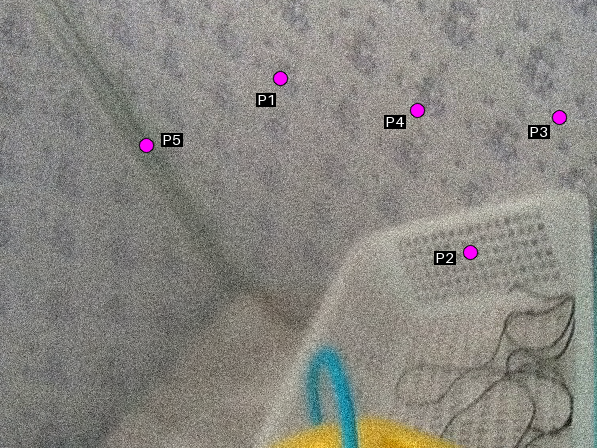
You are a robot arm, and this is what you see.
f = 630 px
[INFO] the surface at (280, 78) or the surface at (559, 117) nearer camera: surface at (559, 117)
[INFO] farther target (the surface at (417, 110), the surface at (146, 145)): surface at (146, 145)
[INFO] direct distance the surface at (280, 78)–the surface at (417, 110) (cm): 17.7
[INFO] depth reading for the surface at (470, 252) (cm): 66.3
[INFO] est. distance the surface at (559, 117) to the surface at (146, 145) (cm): 61.3
